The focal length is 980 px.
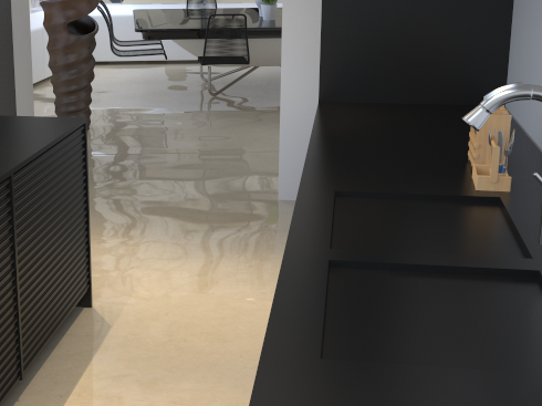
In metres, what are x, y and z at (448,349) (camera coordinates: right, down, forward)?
(0.33, 0.28, 1.92)

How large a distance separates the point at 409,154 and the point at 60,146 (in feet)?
4.36

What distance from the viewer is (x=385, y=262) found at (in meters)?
2.35

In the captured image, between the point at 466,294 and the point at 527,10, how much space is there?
2.14 meters

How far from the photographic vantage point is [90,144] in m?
7.67

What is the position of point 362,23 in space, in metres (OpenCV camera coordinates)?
(0.40, -0.80, 4.44)

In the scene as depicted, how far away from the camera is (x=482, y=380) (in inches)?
68.8

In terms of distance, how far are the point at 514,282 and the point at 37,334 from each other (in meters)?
1.92

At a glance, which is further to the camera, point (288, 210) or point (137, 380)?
point (288, 210)

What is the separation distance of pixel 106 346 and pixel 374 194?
1.47 metres

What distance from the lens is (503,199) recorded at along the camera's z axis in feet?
9.58

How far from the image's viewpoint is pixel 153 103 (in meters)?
9.56

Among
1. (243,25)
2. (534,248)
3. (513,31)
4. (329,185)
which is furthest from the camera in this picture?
(243,25)

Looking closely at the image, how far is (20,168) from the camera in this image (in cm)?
331

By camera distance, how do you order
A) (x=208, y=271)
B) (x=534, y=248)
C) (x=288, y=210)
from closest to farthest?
(x=534, y=248) < (x=208, y=271) < (x=288, y=210)

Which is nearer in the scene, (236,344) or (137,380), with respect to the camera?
(137,380)

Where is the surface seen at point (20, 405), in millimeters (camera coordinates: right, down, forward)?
(-884, 717, 3396)

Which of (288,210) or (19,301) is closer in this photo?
(19,301)

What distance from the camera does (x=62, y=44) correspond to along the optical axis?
25.8 ft

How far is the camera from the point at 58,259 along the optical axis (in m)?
3.80

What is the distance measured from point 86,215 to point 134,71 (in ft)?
25.6

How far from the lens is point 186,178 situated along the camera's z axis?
6637 millimetres

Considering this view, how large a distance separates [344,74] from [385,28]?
0.89ft
